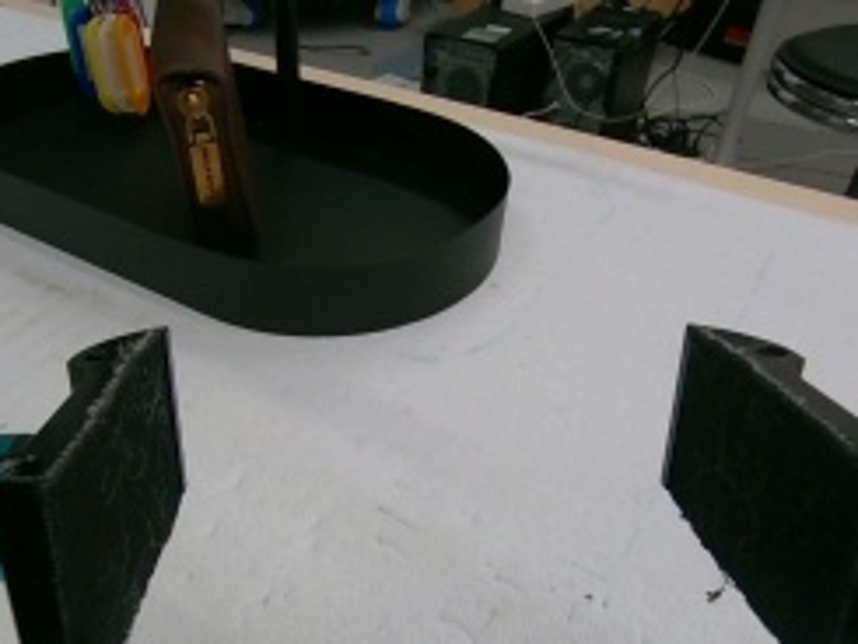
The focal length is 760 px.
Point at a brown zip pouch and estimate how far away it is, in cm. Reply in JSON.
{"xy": [197, 96], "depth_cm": 25.8}
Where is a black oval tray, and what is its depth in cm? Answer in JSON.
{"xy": [383, 183], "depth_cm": 36.9}
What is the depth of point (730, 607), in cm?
19.5
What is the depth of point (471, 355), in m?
0.272
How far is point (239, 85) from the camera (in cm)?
41.0
